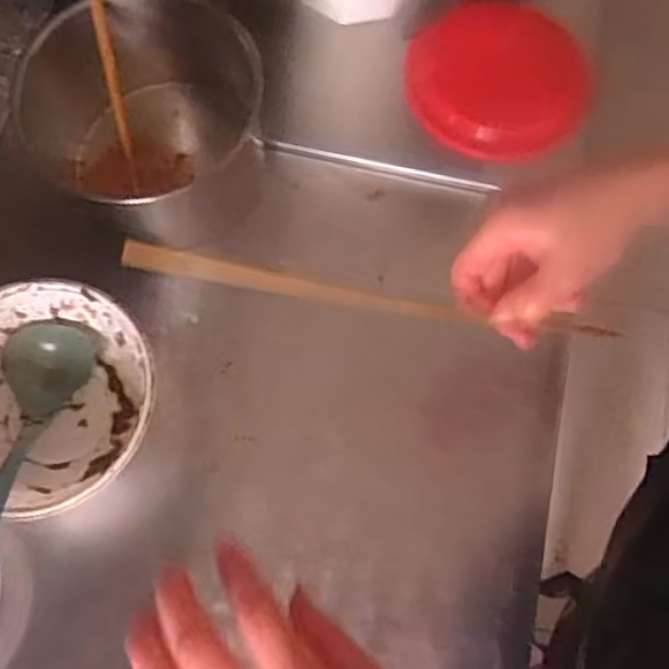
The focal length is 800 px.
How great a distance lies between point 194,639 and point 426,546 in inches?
11.01

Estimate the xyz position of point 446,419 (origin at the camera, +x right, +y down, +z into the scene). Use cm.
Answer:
(8.4, 6.4, 60.1)

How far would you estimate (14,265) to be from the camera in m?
0.651

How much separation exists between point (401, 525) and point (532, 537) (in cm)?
9.6

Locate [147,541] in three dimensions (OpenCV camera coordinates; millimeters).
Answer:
(-132, 147, 571)

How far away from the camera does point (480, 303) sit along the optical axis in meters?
0.446

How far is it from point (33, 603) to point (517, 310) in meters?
0.386

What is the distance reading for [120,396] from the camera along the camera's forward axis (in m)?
0.603

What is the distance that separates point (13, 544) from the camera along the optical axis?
58.0 centimetres

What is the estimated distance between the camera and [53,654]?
54.0 centimetres

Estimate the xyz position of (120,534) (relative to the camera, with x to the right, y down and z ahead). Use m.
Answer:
(-0.153, 0.143, 0.575)

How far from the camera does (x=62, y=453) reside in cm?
59.0

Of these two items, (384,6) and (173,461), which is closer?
(173,461)

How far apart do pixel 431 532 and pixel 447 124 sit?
33.6cm

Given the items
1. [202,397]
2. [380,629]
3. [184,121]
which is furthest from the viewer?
[184,121]

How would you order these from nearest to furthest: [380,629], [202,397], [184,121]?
[380,629], [202,397], [184,121]

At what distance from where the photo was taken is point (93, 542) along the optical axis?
574mm

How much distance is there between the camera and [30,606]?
556 millimetres

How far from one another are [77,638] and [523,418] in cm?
35.2

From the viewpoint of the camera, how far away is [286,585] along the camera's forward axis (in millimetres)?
545

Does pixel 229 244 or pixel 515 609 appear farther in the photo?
pixel 229 244

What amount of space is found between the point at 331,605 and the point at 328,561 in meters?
0.029

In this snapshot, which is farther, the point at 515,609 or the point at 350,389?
the point at 350,389
